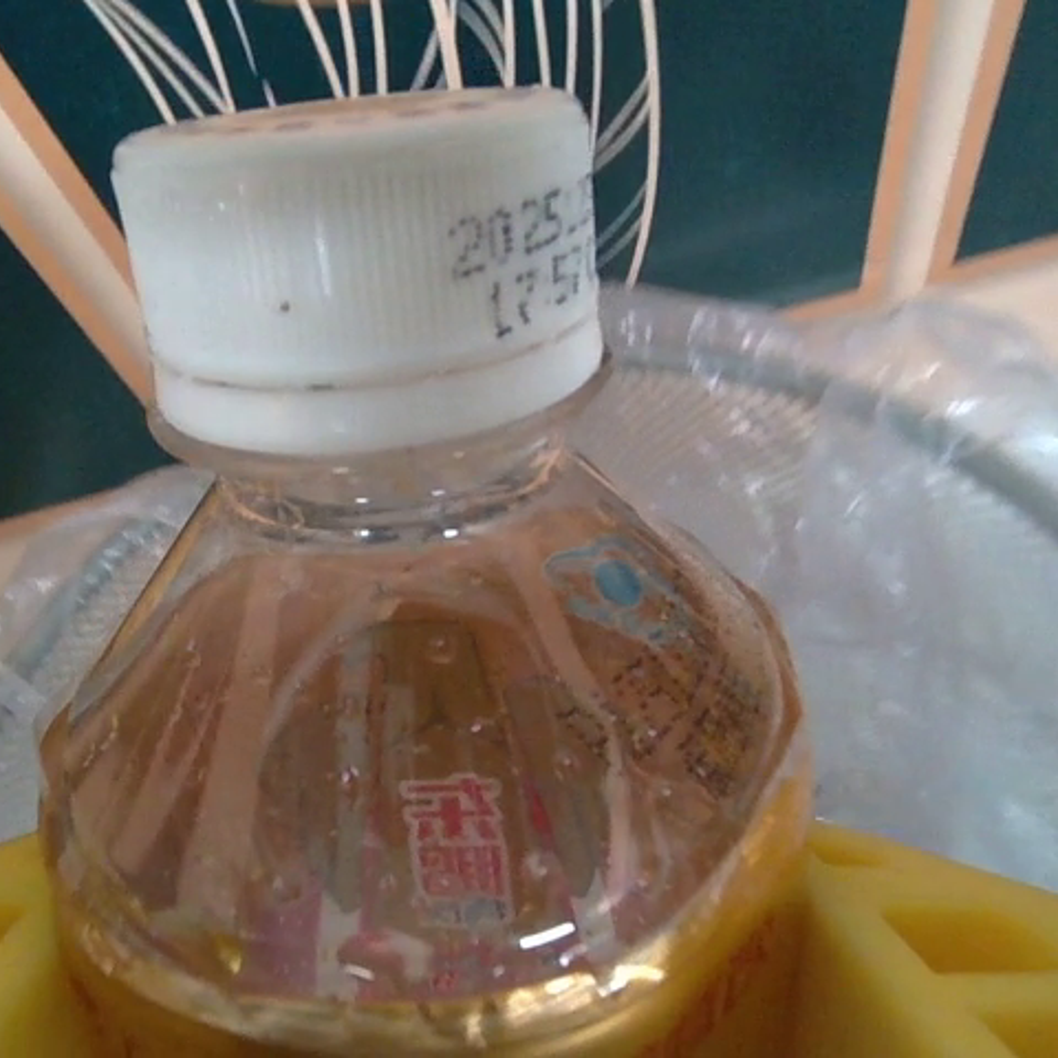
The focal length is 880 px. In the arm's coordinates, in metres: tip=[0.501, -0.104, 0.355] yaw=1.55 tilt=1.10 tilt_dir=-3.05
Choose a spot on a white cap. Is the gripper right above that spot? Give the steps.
White cap: at (364, 270)
Spot straight below the gripper: (454, 851)
Offset right in the image ≈ 0.006 m (measured in the arm's xy plane; from this camera angle, the point appears left of the landing spot)
Offset up in the image ≈ 0.025 m
Image right, in the arm's axes = (cos(yaw), sin(yaw)) = (cos(1.55), sin(1.55)) = (0.021, 1.000)
Image up, in the arm's axes = (-sin(yaw), cos(yaw)) = (-1.000, 0.021)
Move = offset right × image right + offset up × image up = 0.006 × (0.021, 1.000) + 0.025 × (-1.000, 0.021) = (-0.025, 0.007) m
Target = tip + move = (0.501, -0.104) + (-0.025, 0.007) = (0.476, -0.097) m
Length of the move = √((-0.025)² + 0.007²) = 0.026 m
Lined up (within 0.02 m)? 0.026 ≥ 0.02, so no
